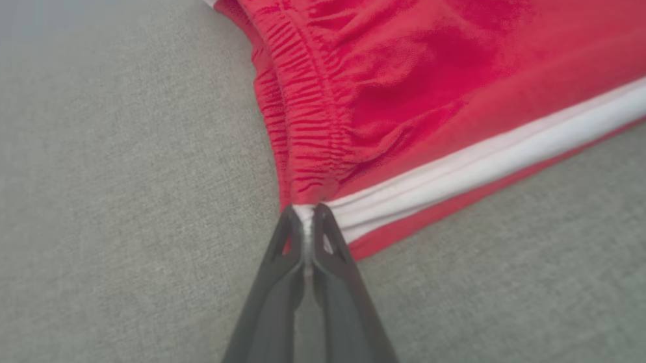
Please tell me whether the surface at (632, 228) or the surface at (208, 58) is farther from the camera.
surface at (208, 58)
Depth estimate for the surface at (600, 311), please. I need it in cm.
9.6
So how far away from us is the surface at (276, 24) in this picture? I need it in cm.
12.4
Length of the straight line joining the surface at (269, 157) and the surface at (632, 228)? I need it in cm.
13.2
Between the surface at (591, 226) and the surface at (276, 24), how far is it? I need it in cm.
13.3
